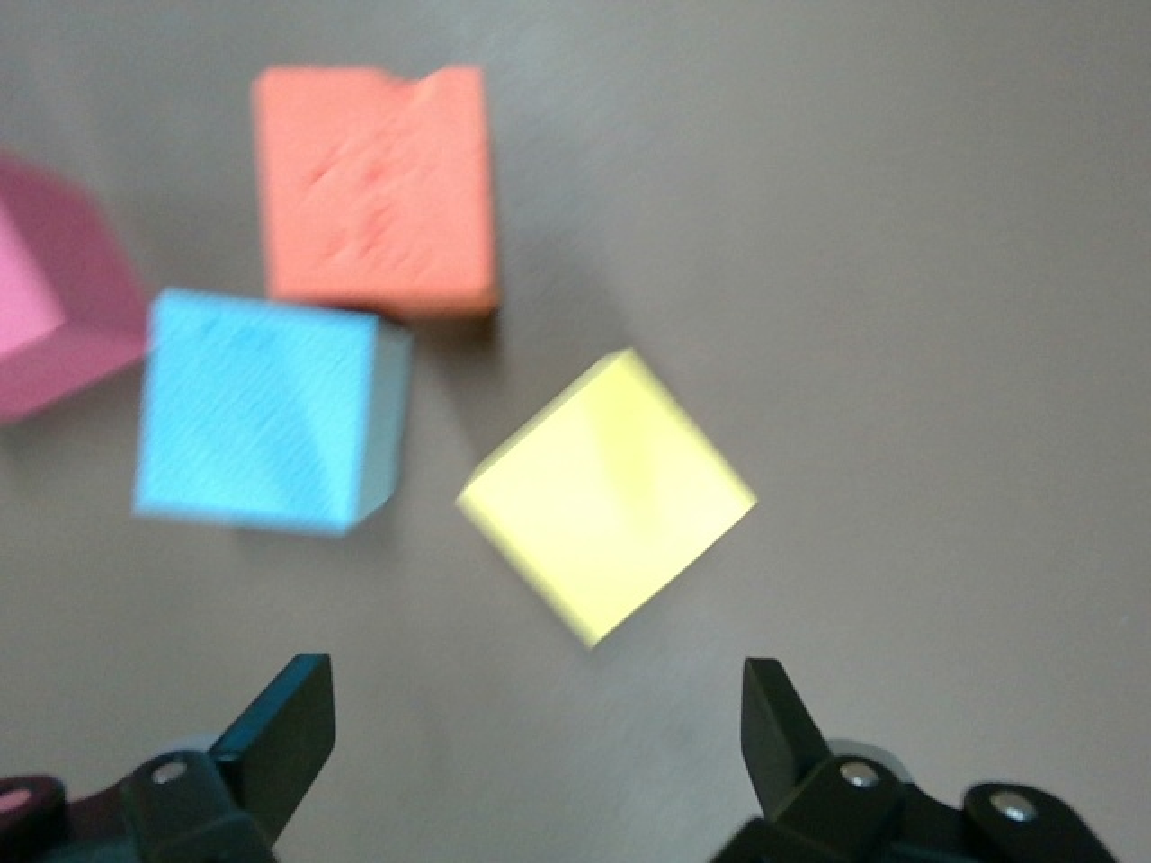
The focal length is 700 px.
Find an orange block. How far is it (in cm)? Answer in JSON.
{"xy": [374, 189], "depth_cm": 19.5}
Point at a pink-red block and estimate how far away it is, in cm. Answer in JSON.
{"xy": [56, 288], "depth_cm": 19.4}
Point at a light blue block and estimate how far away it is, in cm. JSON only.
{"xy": [261, 410], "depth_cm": 19.4}
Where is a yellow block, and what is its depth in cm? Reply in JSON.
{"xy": [608, 495], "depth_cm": 20.2}
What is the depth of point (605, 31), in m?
0.252
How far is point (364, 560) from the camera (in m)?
0.261
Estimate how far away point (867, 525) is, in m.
0.276
